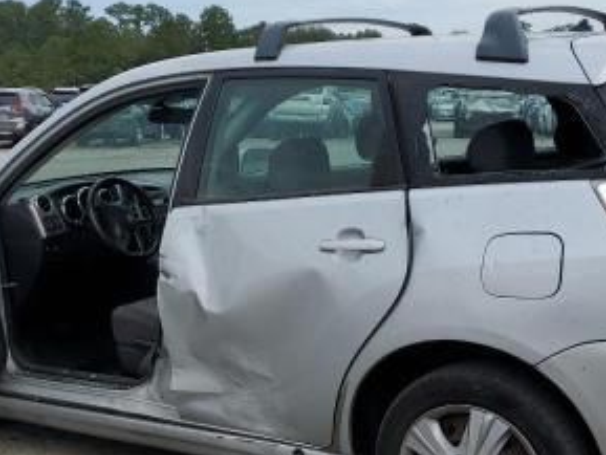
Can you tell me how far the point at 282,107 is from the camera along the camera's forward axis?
12.2ft

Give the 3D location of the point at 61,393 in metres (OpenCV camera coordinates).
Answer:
(-0.95, 0.65, 4.20)

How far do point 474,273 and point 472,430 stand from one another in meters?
0.47

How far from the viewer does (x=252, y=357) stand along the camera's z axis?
360 centimetres

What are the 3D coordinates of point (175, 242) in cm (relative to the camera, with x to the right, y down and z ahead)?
(-45, 5, 378)

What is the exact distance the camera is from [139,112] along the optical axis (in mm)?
4298

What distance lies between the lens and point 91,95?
4199 millimetres

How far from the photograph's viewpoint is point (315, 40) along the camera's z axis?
4.14 m

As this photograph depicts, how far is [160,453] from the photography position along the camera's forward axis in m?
4.48

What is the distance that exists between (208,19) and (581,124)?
6038cm

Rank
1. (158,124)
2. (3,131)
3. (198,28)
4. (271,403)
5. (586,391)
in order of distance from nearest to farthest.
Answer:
(586,391), (271,403), (158,124), (3,131), (198,28)

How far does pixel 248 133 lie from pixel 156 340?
2.93 ft

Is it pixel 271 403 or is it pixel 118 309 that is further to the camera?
pixel 118 309

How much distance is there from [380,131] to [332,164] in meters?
0.20

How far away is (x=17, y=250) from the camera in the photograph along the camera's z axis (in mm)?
4555

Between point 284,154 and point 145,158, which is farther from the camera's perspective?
point 145,158

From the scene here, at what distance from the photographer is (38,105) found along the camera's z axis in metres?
30.4

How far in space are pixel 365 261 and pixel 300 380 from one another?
1.53 feet

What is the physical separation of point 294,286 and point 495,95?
2.79 ft

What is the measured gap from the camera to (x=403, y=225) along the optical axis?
329 cm

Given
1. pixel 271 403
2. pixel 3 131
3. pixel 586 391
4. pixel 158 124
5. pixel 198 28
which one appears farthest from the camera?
pixel 198 28

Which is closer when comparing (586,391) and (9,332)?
(586,391)

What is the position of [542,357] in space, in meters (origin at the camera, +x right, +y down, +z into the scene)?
(0.66, 0.36, 3.02)
